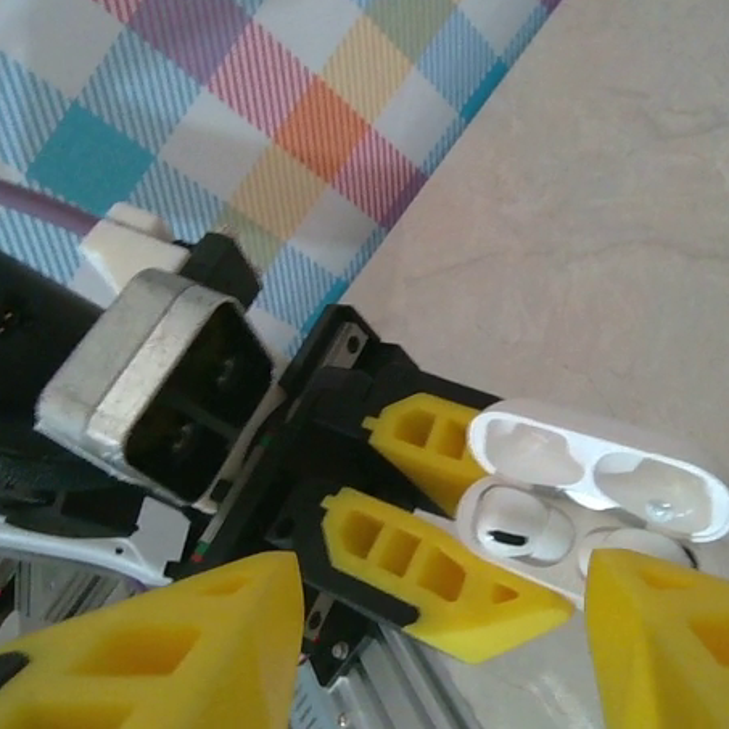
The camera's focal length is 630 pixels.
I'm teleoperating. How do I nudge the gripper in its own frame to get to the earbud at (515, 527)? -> right by 1.7 cm, down by 2.7 cm, forward by 4.2 cm
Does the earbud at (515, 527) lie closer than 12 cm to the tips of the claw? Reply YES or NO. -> YES
